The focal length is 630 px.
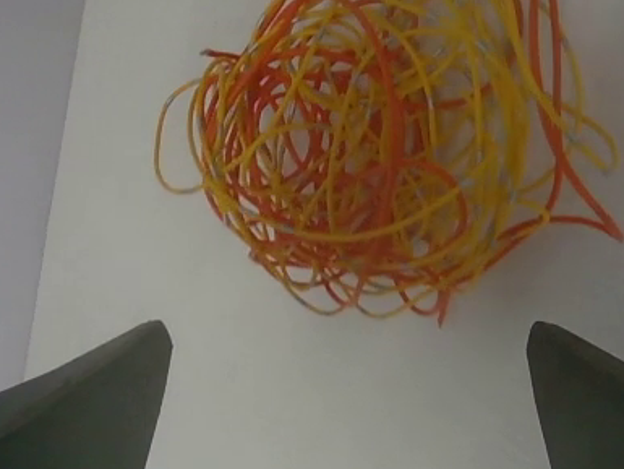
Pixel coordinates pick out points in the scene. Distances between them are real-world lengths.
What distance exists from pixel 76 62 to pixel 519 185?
21.4 centimetres

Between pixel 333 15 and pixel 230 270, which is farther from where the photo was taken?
pixel 230 270

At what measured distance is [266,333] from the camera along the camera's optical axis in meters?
0.26

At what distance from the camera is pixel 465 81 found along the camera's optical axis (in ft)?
0.60

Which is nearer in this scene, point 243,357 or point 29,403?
point 29,403

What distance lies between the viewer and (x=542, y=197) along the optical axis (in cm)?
18.0

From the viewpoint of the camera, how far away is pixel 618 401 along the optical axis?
0.10m

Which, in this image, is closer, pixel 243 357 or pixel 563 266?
pixel 563 266

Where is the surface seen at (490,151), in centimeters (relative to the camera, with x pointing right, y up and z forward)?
(5.0, 2.3, 17.7)

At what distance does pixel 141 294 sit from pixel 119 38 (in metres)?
0.12

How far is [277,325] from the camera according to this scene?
25.8 cm

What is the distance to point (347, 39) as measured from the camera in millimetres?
184

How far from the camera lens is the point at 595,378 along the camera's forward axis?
0.350 ft

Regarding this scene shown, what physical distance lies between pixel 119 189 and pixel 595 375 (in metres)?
0.24

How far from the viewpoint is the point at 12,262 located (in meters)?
0.33

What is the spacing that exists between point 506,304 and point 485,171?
45 millimetres

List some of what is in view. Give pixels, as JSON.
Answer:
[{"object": "cables", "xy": [381, 130]}]

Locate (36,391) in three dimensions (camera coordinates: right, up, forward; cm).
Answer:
(-4.3, -2.5, 10.0)
